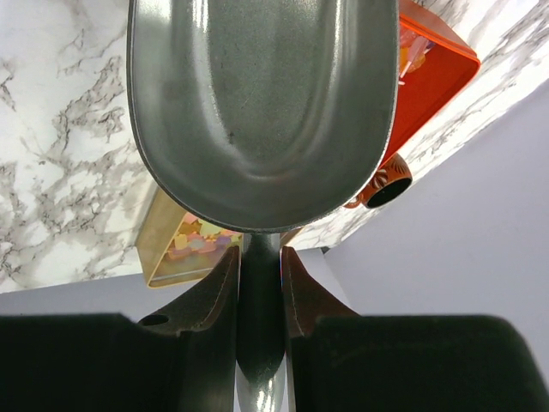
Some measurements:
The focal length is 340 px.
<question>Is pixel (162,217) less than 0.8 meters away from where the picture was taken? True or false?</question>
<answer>true</answer>
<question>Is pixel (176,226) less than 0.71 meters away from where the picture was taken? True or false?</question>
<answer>true</answer>
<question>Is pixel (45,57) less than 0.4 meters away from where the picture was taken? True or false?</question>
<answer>true</answer>
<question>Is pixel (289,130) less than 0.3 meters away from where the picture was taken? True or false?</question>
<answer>true</answer>
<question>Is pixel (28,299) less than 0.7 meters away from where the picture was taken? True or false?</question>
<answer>true</answer>
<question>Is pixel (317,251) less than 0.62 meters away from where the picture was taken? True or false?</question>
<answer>false</answer>
